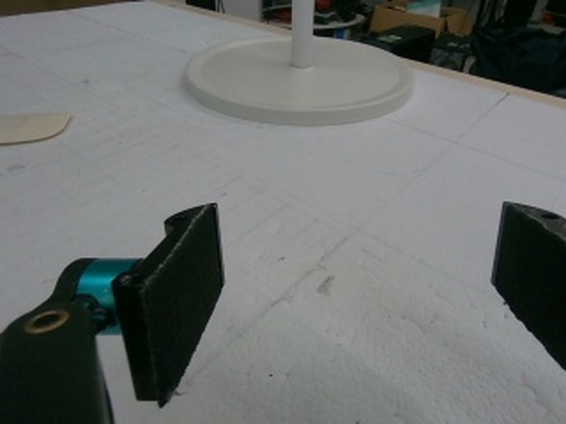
Q1. Looking from the camera, how much further away is point [347, 66] than point [267, 108], in centimetres?
A1. 7.6

Q2. Is it the case that point [443, 255] is closer to the camera than the spatula blade near [6, 129]? Answer yes or no.
A2. yes

Q3. Estimate the distance from the camera to point [558, 350]. (Unit: centimetres)
A3. 7.5

Q4. what's the real distance the spatula blade near [6, 129] to point [347, 66]
(Unit: centimetres)
A4. 27.3

Q5. depth of point [453, 246]
(Unit: centimetres)
A5. 17.9

